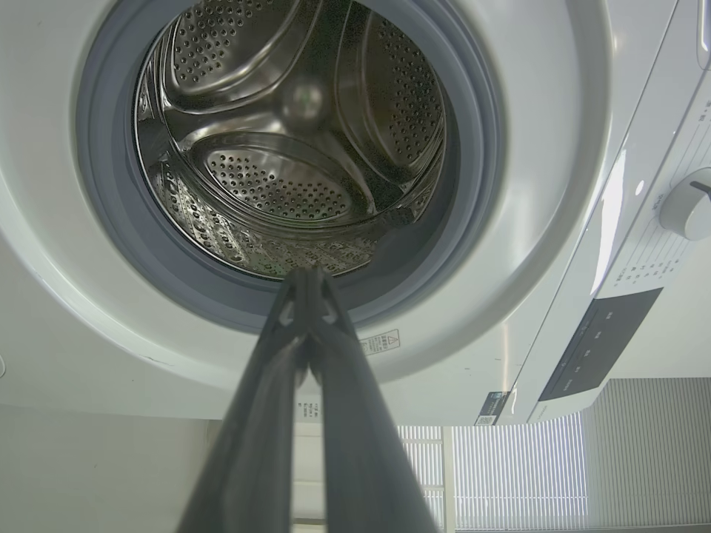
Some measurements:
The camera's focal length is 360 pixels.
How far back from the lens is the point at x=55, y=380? 40.0 cm
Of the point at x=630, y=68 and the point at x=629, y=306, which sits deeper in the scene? the point at x=629, y=306
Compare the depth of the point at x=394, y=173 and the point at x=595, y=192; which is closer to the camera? the point at x=595, y=192
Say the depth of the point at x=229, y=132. 63.9 cm
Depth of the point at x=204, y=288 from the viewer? 37.4 cm
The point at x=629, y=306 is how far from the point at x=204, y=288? 43.6 cm
